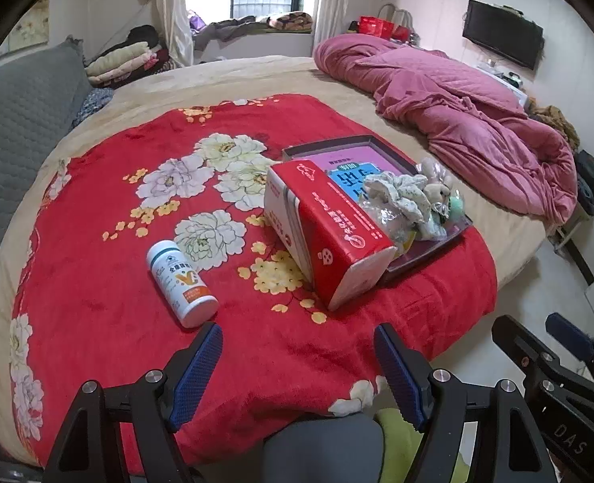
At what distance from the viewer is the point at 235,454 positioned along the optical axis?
0.177m

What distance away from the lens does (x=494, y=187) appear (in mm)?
452

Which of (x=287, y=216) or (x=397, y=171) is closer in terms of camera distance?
(x=287, y=216)

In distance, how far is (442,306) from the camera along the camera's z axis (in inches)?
11.20

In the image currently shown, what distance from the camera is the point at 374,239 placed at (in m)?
0.246

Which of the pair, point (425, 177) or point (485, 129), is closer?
point (425, 177)

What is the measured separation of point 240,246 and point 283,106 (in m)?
0.527

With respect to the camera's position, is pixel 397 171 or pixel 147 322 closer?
pixel 147 322

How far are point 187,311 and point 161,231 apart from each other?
0.572 ft

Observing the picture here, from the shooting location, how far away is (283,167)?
1.032 feet

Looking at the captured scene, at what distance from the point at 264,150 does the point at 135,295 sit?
38.0cm

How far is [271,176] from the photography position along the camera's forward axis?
308mm

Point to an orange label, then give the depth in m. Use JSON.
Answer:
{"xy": [197, 293], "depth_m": 0.244}

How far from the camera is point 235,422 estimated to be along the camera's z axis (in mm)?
178

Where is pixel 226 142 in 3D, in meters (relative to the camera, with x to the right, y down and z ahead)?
(-0.160, -0.228, 0.517)

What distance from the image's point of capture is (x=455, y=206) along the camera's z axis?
13.62 inches

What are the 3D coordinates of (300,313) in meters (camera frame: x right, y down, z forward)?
(0.004, 0.079, 0.262)

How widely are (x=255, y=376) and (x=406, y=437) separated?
0.171m
